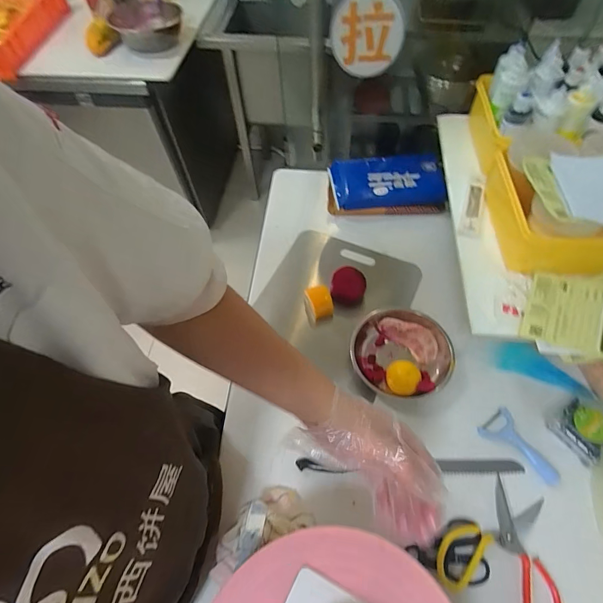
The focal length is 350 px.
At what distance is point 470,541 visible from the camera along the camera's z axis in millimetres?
478

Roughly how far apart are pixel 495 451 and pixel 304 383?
427 millimetres

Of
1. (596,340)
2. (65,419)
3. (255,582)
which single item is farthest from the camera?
(596,340)

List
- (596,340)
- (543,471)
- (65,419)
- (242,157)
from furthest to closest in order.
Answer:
1. (242,157)
2. (543,471)
3. (596,340)
4. (65,419)

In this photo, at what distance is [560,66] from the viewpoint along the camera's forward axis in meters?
0.674

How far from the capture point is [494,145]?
25.49 inches

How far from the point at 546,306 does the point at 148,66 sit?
1606 millimetres

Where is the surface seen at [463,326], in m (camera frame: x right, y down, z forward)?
(0.322, 0.052, 0.668)

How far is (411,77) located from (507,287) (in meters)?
1.981

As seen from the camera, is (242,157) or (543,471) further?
(242,157)

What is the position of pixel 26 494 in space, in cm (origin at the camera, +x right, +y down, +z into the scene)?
(-15.2, 10.9, 20.0)

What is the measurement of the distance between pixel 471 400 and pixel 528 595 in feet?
0.939

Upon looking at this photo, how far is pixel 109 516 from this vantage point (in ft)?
0.827

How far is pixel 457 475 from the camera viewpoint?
539mm

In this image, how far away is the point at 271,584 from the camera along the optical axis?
36.5 cm

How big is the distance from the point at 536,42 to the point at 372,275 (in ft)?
5.584

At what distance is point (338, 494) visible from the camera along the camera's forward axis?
531 mm

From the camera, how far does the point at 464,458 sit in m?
0.553

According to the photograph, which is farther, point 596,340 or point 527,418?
point 527,418

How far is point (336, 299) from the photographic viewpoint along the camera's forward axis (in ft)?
2.391

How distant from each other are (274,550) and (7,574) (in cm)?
26.1

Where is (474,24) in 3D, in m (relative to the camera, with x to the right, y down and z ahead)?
(0.733, -1.145, 1.523)

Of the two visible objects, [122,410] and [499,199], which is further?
[499,199]
